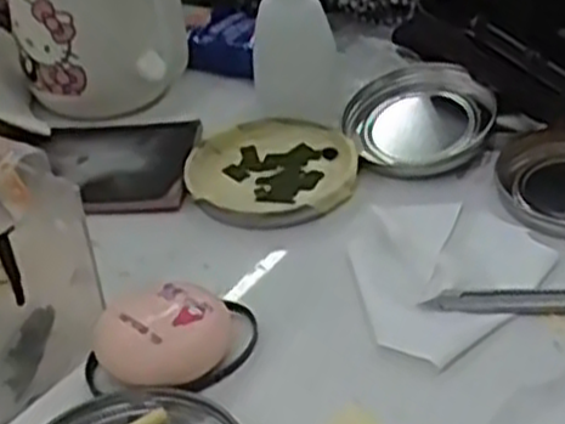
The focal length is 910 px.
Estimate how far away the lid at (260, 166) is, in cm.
43.8
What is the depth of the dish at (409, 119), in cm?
46.3
